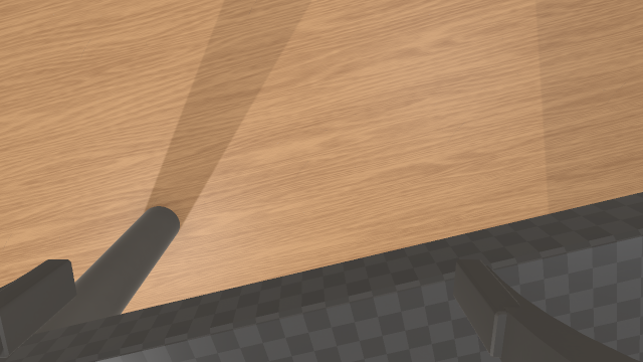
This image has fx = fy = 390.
Behind the point at (529,255), at a greater camera distance, sits the point at (189,71), by 68 centimeters.
Measured from the camera, the point at (572,131) is 90 centimeters away.
Along the camera's viewing axis, the point at (379,81) is 85 centimeters out.
Seen from the camera, the point at (559,153) lies at a depth of 92 centimeters.
The point at (587,157) has a depth from the camera of 92 centimeters.
